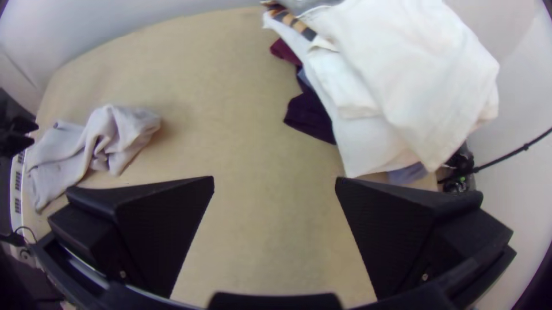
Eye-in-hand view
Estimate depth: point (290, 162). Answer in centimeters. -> 26.3 cm.
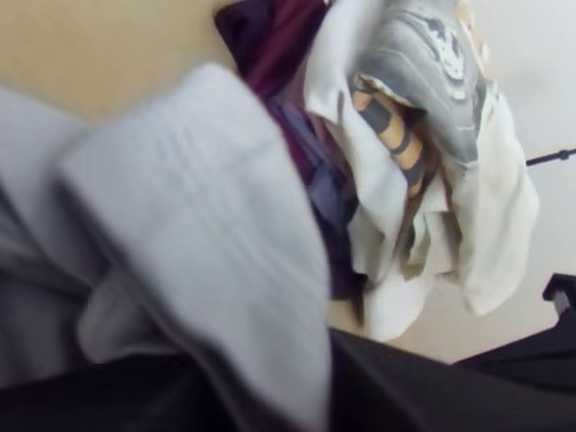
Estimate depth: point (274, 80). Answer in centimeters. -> 34.9 cm.
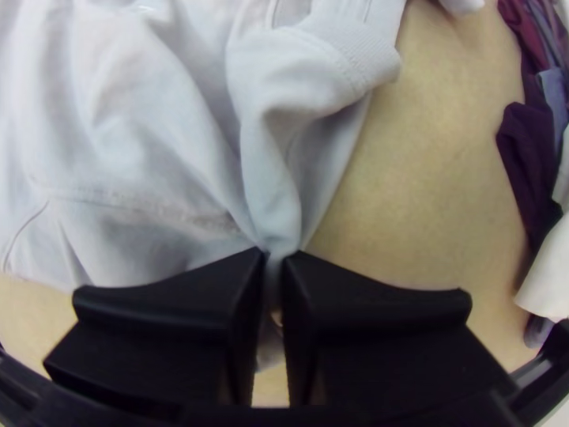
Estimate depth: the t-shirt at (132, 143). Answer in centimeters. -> 9.8 cm.
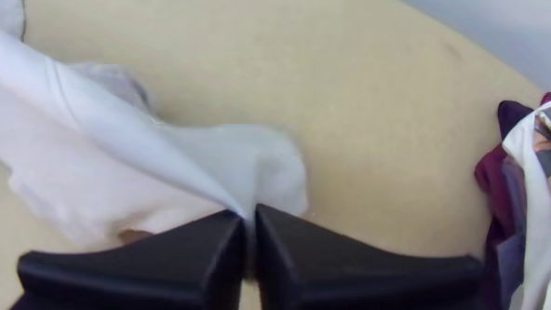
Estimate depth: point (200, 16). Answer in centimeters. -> 30.3 cm.
